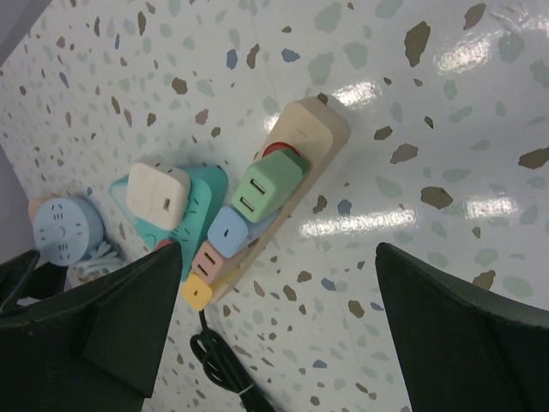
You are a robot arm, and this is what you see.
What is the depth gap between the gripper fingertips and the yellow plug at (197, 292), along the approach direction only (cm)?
6 cm.
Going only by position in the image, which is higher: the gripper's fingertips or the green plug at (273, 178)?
In the image, the green plug at (273, 178) appears higher than the gripper's fingertips.
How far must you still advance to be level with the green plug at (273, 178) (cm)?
7 cm forward.
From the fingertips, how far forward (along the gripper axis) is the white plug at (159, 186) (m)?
Approximately 0.13 m.
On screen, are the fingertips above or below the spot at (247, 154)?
The fingertips appear below the spot at (247, 154) in the picture.
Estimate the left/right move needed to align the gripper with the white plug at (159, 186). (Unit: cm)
11 cm left, roughly.
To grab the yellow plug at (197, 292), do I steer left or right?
I'm going with left.
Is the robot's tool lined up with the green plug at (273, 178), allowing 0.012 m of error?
no
